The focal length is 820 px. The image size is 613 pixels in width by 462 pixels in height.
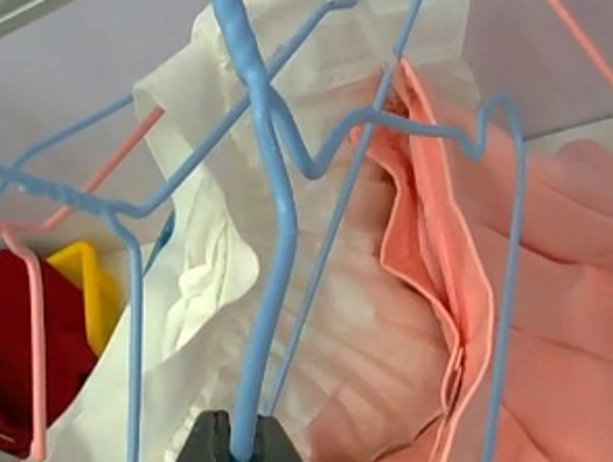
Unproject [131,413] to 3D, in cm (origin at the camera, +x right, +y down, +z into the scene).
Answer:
(-6.9, 7.2, 31.2)

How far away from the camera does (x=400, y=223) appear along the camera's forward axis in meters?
0.416

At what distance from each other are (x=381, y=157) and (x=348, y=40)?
57 mm

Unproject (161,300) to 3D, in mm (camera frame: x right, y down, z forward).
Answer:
(-63, 30, 349)

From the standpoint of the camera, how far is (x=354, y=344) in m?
0.403

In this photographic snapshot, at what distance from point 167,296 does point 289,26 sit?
0.436 ft

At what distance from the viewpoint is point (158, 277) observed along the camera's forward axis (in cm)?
35.8

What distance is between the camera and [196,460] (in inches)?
4.47

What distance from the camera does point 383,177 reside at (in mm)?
414

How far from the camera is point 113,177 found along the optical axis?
2.582ft

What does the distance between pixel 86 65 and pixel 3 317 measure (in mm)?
325

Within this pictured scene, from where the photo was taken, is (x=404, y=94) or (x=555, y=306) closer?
(x=404, y=94)

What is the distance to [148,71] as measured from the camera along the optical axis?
661 millimetres

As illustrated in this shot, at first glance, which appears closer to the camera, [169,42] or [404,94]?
[404,94]

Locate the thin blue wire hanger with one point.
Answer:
(283, 202)

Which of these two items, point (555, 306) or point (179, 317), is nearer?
point (179, 317)

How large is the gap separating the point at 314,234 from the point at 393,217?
0.170 ft

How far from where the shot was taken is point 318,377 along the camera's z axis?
15.15 inches
